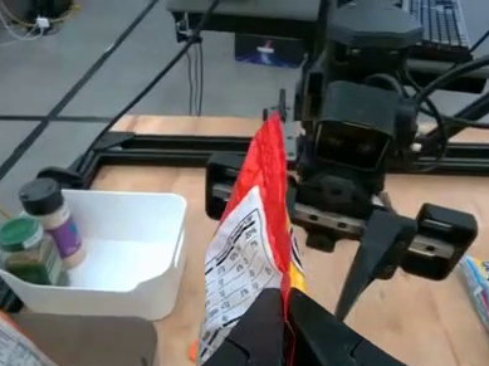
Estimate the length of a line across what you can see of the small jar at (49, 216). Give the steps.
Real span ≈ 11.3 cm
Edge pixels: (34, 180), (71, 266)
Span in the image = √((71 - 34)² + (266 - 180)²) = 94 px
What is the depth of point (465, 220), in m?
0.255
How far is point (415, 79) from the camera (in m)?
0.831
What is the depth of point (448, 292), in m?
0.479
